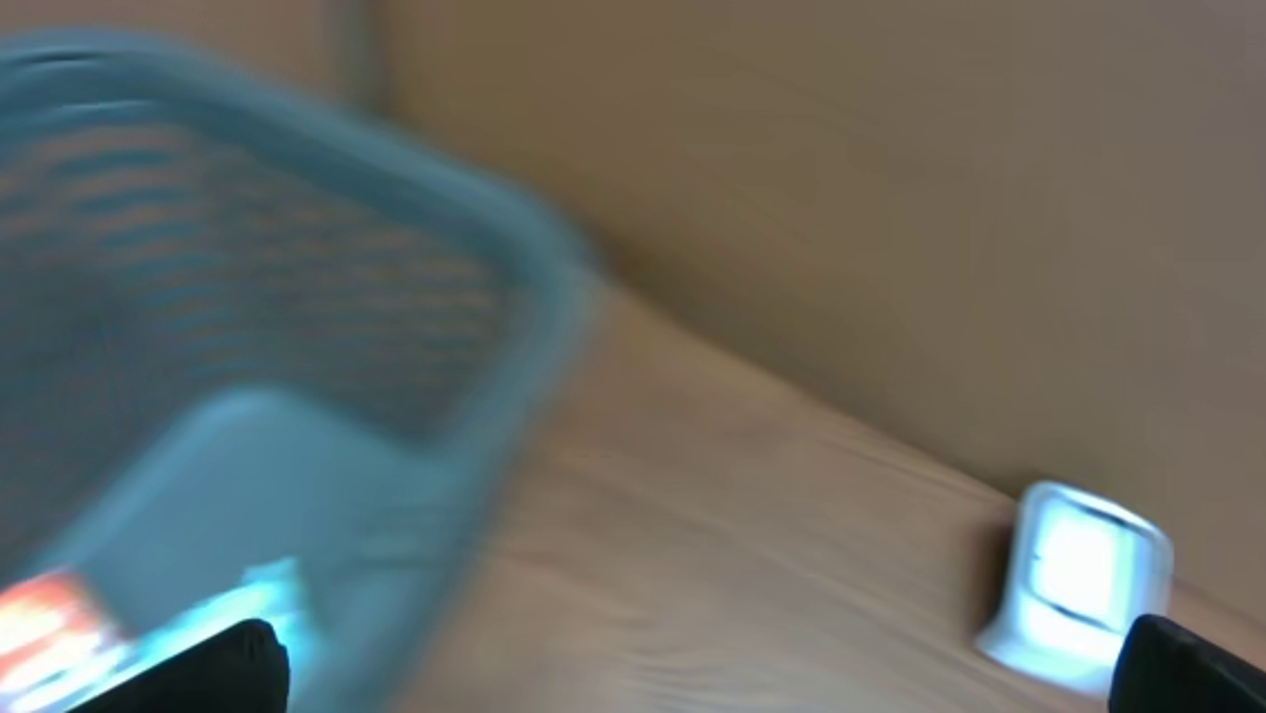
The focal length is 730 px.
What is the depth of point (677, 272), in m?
0.657
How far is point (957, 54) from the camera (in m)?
0.413
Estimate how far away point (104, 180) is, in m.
0.377
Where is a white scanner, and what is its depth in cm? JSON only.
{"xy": [1076, 586], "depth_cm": 51.4}
